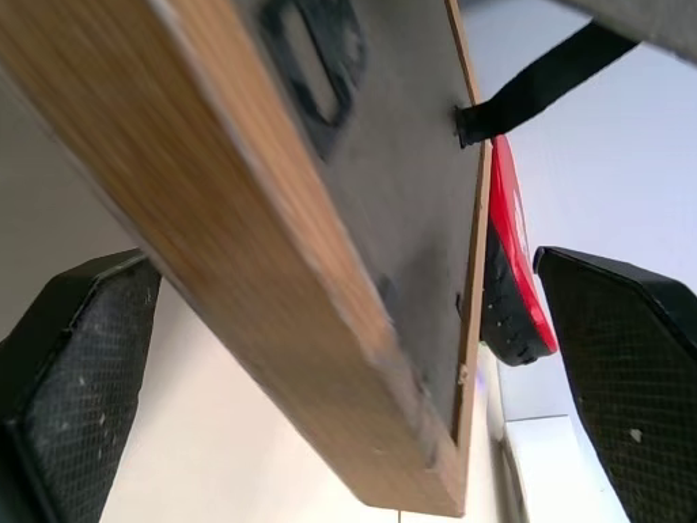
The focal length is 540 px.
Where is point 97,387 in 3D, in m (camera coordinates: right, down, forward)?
(-0.033, 0.017, 0.069)

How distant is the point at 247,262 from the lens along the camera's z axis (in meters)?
0.061

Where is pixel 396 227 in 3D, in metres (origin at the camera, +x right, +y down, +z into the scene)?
(0.008, -0.006, 0.095)

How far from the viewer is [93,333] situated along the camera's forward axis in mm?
66

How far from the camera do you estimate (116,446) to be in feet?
0.247

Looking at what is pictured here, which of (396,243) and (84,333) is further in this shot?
(396,243)

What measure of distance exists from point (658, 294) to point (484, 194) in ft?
0.405

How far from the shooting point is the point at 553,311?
100mm

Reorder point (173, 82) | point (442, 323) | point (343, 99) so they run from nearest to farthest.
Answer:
point (173, 82) < point (343, 99) < point (442, 323)

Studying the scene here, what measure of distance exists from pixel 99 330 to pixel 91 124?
0.029 meters

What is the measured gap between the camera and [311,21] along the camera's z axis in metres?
0.076

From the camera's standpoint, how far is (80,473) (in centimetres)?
6.4

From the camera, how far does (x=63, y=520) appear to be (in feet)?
0.199

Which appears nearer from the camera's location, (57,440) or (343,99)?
(57,440)

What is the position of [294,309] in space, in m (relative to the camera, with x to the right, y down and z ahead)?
(-0.007, 0.006, 0.065)

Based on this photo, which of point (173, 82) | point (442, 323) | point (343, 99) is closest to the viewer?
point (173, 82)

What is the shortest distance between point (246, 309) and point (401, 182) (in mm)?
50

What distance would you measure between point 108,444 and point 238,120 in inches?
1.96

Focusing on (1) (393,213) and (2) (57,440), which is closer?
(2) (57,440)

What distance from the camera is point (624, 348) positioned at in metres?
0.078

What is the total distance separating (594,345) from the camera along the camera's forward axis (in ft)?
0.282

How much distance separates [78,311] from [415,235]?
6.5 cm
